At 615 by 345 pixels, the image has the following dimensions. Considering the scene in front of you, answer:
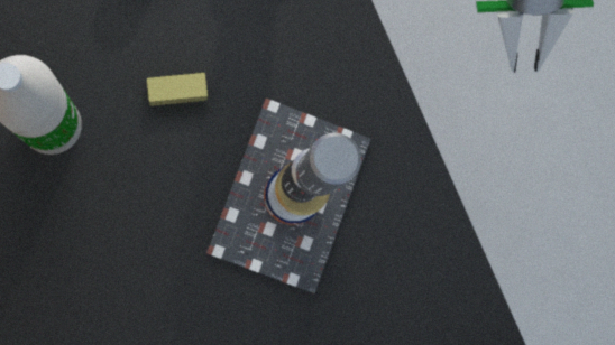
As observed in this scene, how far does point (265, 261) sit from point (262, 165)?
0.467ft

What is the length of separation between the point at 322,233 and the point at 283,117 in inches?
7.22

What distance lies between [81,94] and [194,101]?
167 millimetres

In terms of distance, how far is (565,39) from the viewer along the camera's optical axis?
7.822ft

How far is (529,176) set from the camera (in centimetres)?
232.4

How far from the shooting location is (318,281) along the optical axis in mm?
1283

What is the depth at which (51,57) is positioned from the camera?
4.221 ft

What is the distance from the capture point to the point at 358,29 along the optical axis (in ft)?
4.438

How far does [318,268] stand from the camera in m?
1.286

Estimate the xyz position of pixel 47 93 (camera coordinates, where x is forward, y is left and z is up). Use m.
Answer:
(1.034, 0.309, 0.094)

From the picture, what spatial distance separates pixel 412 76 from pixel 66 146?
125.2cm

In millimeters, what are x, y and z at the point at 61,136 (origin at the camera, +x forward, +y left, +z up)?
(1177, 334, 49)

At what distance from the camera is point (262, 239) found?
128.0 centimetres

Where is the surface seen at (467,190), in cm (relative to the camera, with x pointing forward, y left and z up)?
(229.8, -41.7, -4.9)

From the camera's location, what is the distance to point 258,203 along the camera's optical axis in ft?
4.219

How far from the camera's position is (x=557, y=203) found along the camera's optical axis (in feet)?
7.628
